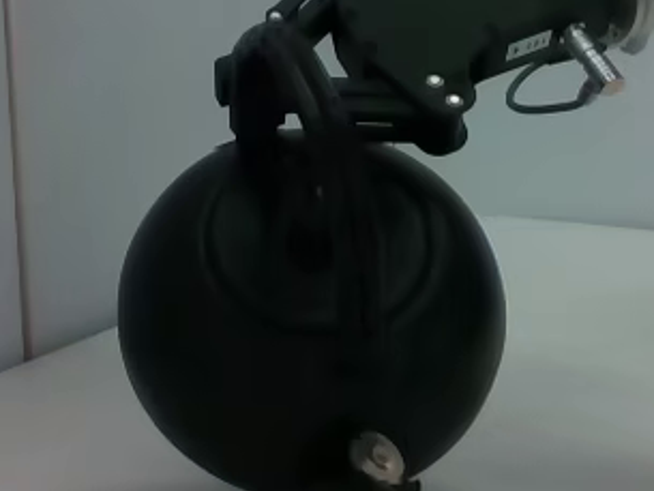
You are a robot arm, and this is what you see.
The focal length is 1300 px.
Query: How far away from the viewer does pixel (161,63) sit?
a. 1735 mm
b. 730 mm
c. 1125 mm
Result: b
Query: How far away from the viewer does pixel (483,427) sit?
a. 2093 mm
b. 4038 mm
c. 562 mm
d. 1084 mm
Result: c
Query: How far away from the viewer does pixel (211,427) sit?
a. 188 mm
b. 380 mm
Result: b
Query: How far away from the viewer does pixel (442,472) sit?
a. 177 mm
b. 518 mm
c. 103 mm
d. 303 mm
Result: b
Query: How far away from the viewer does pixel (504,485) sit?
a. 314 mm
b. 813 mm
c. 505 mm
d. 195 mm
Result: c
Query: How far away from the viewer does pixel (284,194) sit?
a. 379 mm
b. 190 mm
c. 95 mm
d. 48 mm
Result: a
